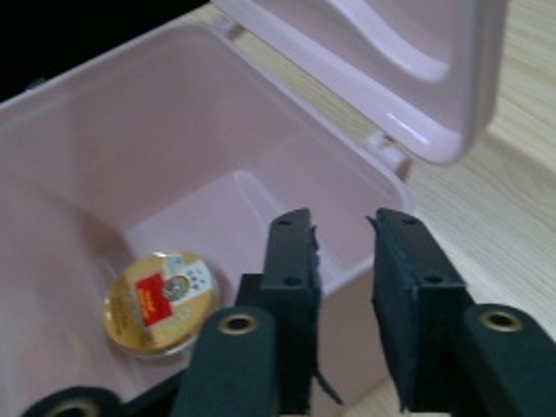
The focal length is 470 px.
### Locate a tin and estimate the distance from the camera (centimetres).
(163, 302), 28.8 cm

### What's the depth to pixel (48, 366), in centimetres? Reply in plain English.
Seen from the camera, pixel (48, 366) lies at a depth of 20.7 cm.

